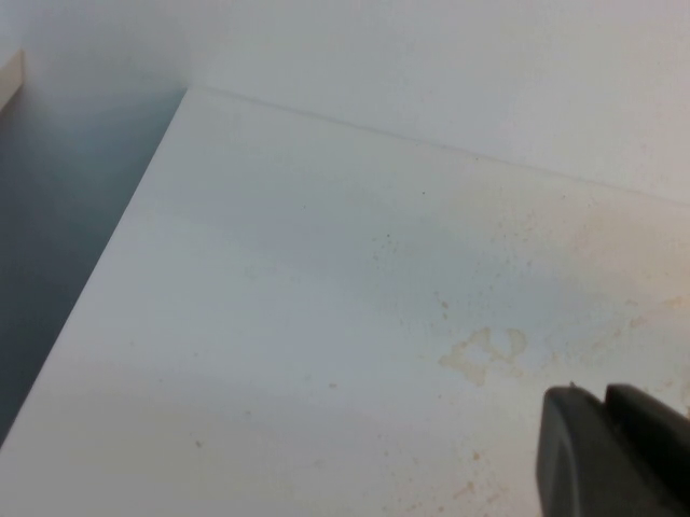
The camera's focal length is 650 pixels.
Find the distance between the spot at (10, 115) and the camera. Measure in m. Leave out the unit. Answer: 0.655
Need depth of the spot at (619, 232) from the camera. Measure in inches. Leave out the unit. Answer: 24.2
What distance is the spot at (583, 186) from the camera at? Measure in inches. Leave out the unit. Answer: 26.6
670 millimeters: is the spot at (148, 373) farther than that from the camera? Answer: no
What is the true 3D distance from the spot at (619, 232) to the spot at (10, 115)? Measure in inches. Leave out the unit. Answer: 23.6
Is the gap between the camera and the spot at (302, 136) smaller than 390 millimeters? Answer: no
